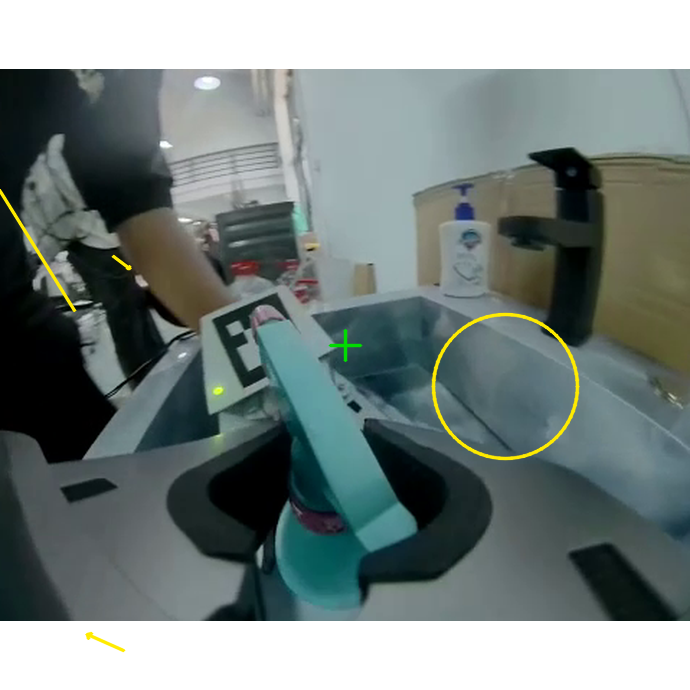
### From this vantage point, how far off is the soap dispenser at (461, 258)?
289 mm

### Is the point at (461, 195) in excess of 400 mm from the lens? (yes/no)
No

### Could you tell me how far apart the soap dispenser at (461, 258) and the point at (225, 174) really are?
6058 mm

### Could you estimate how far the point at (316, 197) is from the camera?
1769 mm

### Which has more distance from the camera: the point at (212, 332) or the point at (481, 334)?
The point at (481, 334)

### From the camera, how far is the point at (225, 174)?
3765 mm

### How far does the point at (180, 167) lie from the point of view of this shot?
3250 mm

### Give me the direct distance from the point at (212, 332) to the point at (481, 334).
278 mm

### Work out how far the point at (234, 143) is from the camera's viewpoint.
3444 mm

